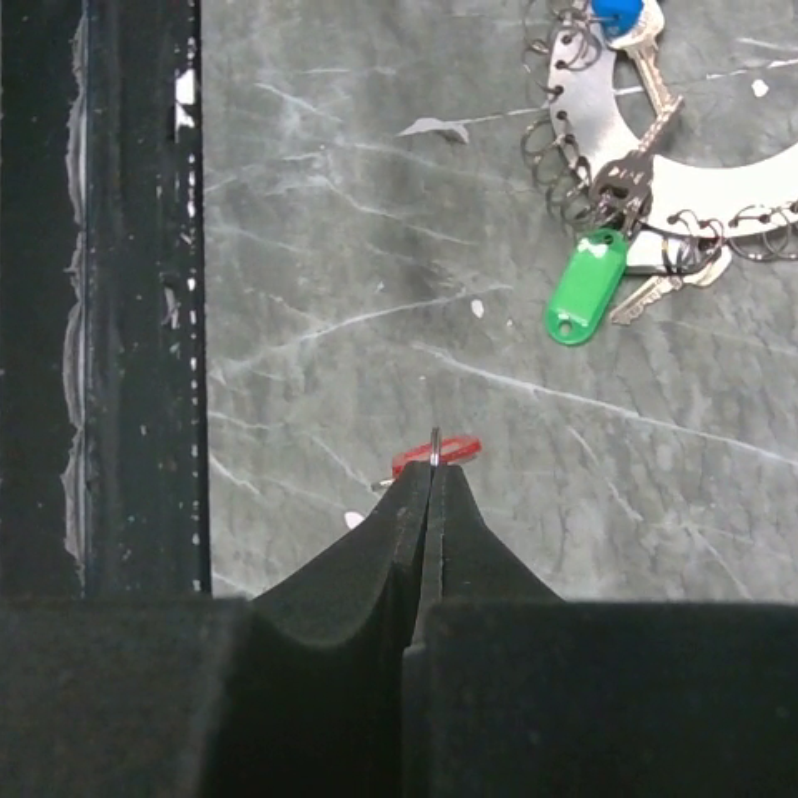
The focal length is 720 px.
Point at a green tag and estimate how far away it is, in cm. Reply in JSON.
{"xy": [594, 270], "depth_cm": 29.0}
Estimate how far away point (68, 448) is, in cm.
35.1
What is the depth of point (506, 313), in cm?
30.6
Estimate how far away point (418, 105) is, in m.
0.325
